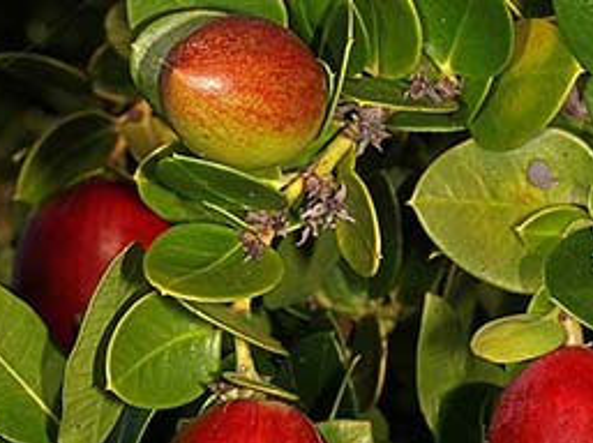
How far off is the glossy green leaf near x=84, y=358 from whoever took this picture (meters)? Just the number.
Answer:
0.572
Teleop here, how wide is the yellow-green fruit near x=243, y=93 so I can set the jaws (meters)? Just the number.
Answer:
0.026
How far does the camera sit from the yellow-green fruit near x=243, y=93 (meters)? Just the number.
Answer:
0.530
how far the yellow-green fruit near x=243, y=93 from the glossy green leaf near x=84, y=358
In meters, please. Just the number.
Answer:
0.067
